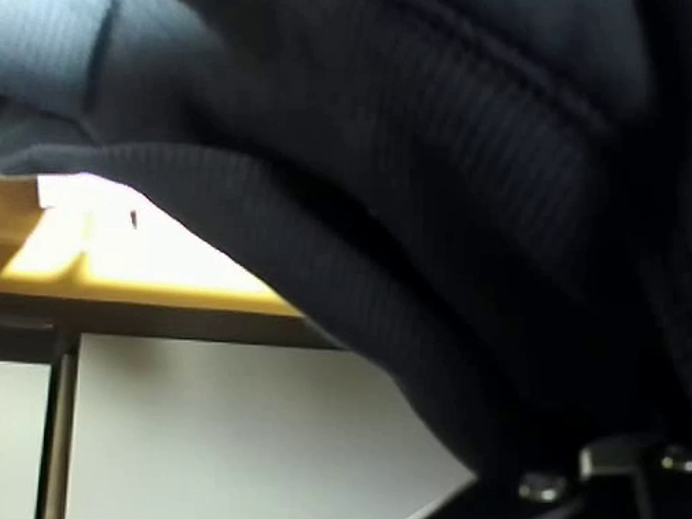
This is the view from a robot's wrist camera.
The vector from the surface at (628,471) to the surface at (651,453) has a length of 6 mm.
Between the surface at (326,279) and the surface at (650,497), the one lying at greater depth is the surface at (326,279).
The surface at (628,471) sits 124 mm from the camera.
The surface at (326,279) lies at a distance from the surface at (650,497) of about 63 mm.
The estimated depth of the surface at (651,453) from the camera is 127 mm.
